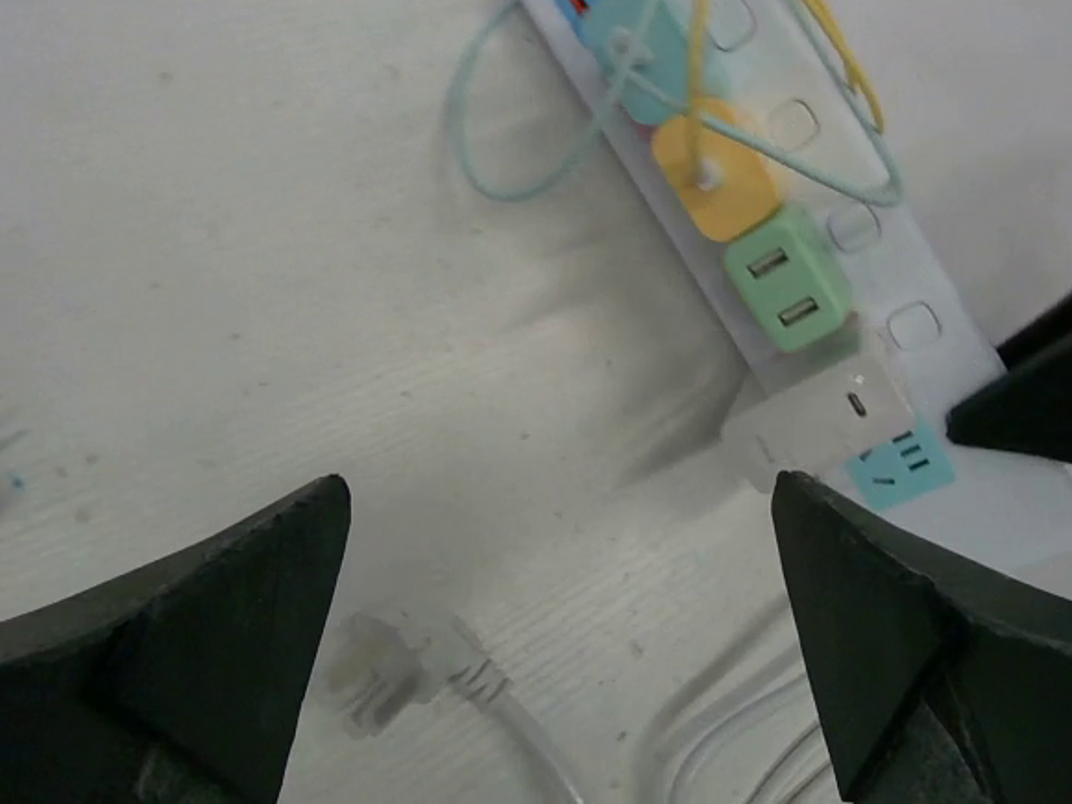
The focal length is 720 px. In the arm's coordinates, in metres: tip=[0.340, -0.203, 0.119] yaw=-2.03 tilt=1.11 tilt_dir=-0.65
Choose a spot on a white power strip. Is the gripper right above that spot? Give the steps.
White power strip: at (1004, 509)
Spot straight below the gripper: (463, 505)
Error right in the picture ≈ 0.186 m
Error up in the picture ≈ -0.002 m
Picture right, in the arm's axes = (cos(yaw), sin(yaw)) = (cos(-2.03), sin(-2.03)) = (-0.443, -0.896)
Picture up, in the arm's axes = (-sin(yaw), cos(yaw)) = (0.896, -0.443)
Move = error right × picture right + error up × picture up = 0.186 × (-0.443, -0.896) + (-0.002) × (0.896, -0.443) = (-0.084, -0.166) m
Target = tip + move = (0.340, -0.203) + (-0.084, -0.166) = (0.256, -0.369) m
Distance to move = √((-0.084)² + (-0.166)²) = 0.186 m
Lined up (within 0.02 m)? 0.186 ≥ 0.02, so no
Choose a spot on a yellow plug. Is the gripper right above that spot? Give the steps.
Yellow plug: at (729, 194)
Spot straight below the gripper: (463, 505)
Error right in the picture ≈ 0.064 m
Error up in the picture ≈ 0.092 m
Picture right, in the arm's axes = (cos(yaw), sin(yaw)) = (cos(-2.03), sin(-2.03)) = (-0.443, -0.896)
Picture up, in the arm's axes = (-sin(yaw), cos(yaw)) = (0.896, -0.443)
Move = error right × picture right + error up × picture up = 0.064 × (-0.443, -0.896) + 0.092 × (0.896, -0.443) = (0.054, -0.098) m
Target = tip + move = (0.340, -0.203) + (0.054, -0.098) = (0.394, -0.301) m
Distance to move = √(0.054² + (-0.098)²) = 0.112 m
Lined up (within 0.02 m)? 0.112 ≥ 0.02, so no
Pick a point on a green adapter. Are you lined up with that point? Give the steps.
Green adapter: at (782, 267)
Spot straight below the gripper: (463, 505)
Error right in the picture ≈ 0.081 m
Error up in the picture ≈ 0.070 m
Picture right, in the arm's axes = (cos(yaw), sin(yaw)) = (cos(-2.03), sin(-2.03)) = (-0.443, -0.896)
Picture up, in the arm's axes = (-sin(yaw), cos(yaw)) = (0.896, -0.443)
Move = error right × picture right + error up × picture up = 0.081 × (-0.443, -0.896) + 0.070 × (0.896, -0.443) = (0.027, -0.104) m
Target = tip + move = (0.340, -0.203) + (0.027, -0.104) = (0.367, -0.307) m
Distance to move = √(0.027² + (-0.104)²) = 0.107 m
Lined up (within 0.02 m)? 0.107 ≥ 0.02, so no
